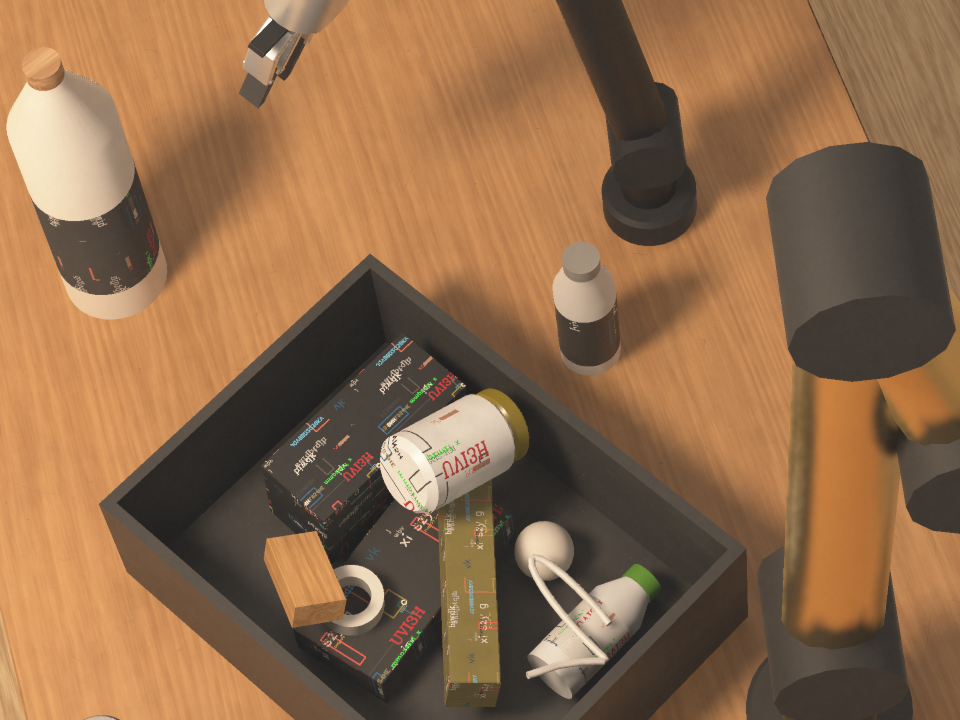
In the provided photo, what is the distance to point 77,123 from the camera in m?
2.41

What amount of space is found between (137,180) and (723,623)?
59.4 centimetres

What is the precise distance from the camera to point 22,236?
2.68 metres

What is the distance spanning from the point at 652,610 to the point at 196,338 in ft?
1.51

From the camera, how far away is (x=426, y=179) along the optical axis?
2.67m

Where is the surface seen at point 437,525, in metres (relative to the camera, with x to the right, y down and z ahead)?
(-0.034, 0.131, 2.458)

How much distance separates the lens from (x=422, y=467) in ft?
7.70

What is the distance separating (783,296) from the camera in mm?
1795

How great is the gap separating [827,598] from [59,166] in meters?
0.72

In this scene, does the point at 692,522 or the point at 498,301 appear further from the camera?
the point at 498,301

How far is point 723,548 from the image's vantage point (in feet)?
7.69

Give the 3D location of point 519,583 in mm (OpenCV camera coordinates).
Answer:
(31, 177, 2469)

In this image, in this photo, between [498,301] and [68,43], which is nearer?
[498,301]

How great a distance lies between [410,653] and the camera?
2.42 meters

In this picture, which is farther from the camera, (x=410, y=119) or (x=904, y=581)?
(x=410, y=119)

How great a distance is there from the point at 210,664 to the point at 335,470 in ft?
0.61

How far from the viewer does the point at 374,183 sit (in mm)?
2674
